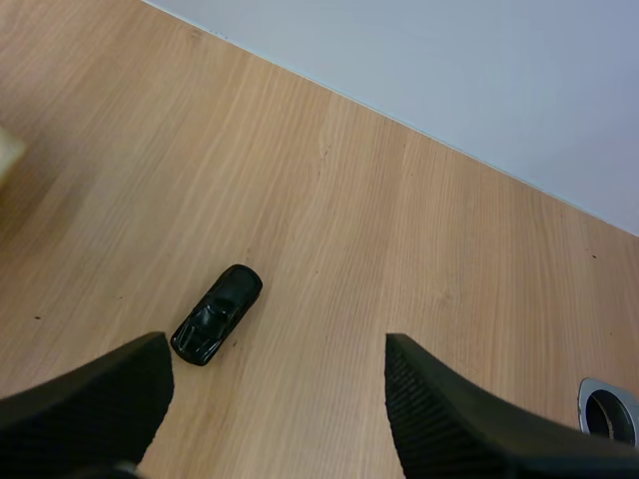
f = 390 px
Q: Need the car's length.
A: About 2.6 in
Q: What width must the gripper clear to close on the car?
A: About 1.1 in
